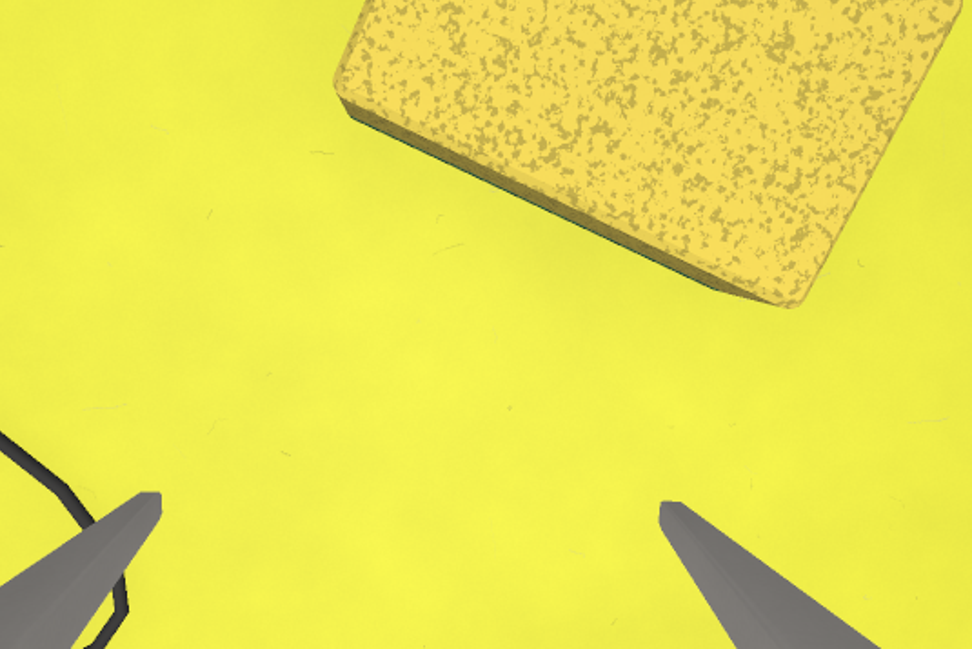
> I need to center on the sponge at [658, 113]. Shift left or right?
Right.
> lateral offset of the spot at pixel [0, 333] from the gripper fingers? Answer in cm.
11.2 centimetres to the left.
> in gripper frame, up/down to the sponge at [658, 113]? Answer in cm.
7.7 centimetres up.
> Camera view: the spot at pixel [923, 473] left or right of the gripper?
Right.
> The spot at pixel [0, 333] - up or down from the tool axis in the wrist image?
Up.
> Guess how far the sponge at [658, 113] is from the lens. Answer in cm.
About 14.8 centimetres.
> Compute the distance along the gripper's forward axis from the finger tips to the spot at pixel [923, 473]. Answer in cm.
About 6.2 centimetres.
